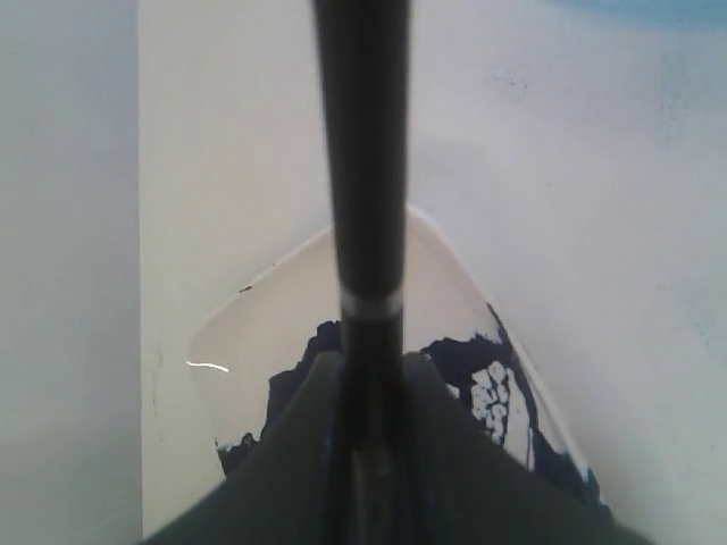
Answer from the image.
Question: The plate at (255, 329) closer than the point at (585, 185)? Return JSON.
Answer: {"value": false}

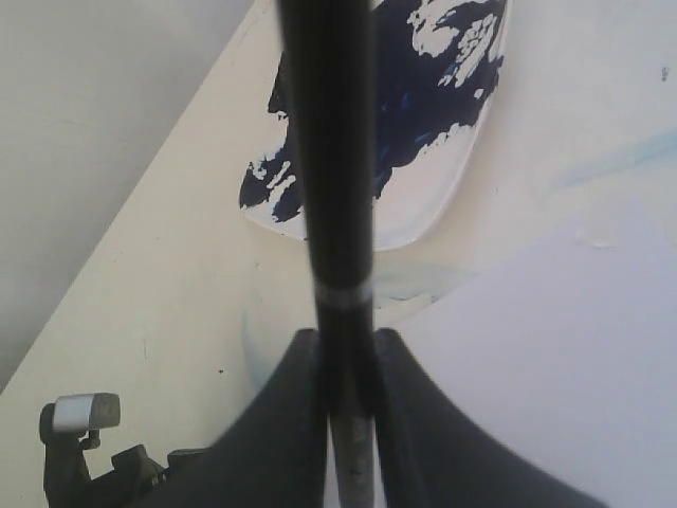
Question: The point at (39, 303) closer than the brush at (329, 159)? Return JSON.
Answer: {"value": false}

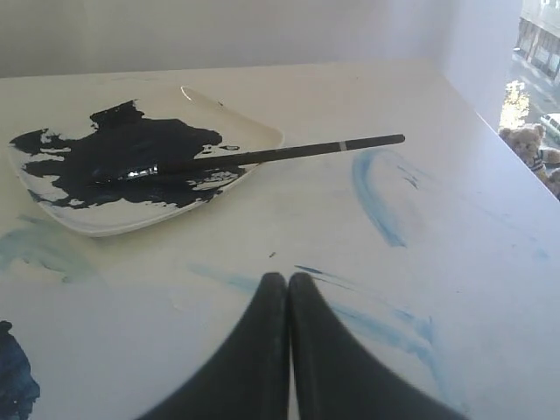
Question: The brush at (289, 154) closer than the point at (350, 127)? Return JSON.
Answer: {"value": true}

